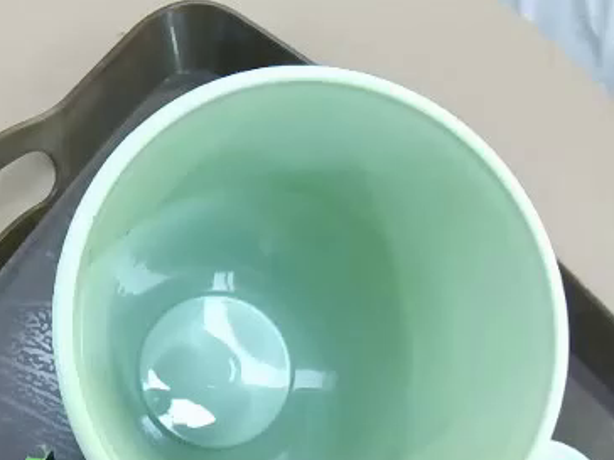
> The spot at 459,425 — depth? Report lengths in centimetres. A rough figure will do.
The spot at 459,425 sits about 12 centimetres away.
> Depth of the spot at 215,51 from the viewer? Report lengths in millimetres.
274 millimetres or so.
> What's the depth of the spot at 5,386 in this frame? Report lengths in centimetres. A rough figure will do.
Looks like 22 centimetres.
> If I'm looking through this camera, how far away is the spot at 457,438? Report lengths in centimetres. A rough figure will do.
About 12 centimetres from the camera.
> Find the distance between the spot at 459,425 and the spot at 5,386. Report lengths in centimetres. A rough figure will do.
About 18 centimetres apart.
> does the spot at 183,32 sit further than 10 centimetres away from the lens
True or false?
True
